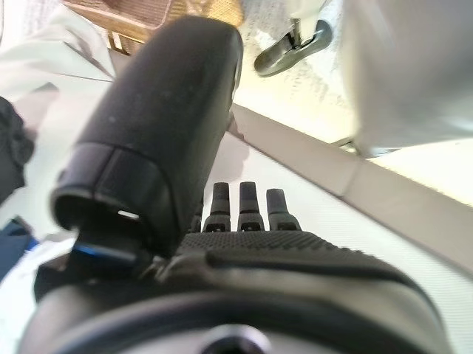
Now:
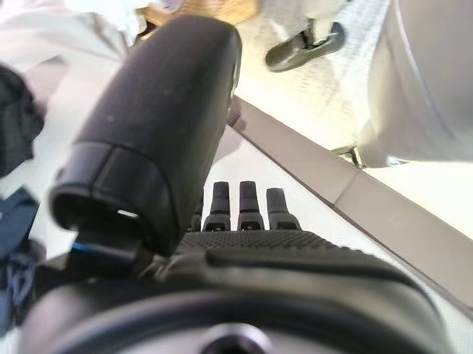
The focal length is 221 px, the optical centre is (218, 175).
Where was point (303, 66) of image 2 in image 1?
[293, 67]
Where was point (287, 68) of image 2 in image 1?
[277, 71]
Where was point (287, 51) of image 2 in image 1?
[275, 54]
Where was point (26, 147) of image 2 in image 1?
[17, 173]
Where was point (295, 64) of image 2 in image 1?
[285, 66]
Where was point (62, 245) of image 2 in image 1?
hidden
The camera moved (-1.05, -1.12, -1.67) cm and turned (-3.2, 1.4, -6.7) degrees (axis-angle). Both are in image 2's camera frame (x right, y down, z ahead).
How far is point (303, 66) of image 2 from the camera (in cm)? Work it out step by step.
Match in image 1: (293, 67)
Lens distortion: small
Corrected for the turn = (293, 67) rotated by (3.2, -1.4, 6.7) degrees = (302, 62)
Parallax in y = 62 - 66 = -4 px, too small to triangulate
Estimated depth ≈ 80.9 cm
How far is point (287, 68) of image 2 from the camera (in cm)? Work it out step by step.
Match in image 1: (277, 71)
Lens distortion: small
Corrected for the turn = (277, 71) rotated by (3.2, -1.4, 6.7) degrees = (285, 64)
Parallax in y = 64 - 68 = -4 px, too small to triangulate
Estimated depth ≈ 79.5 cm
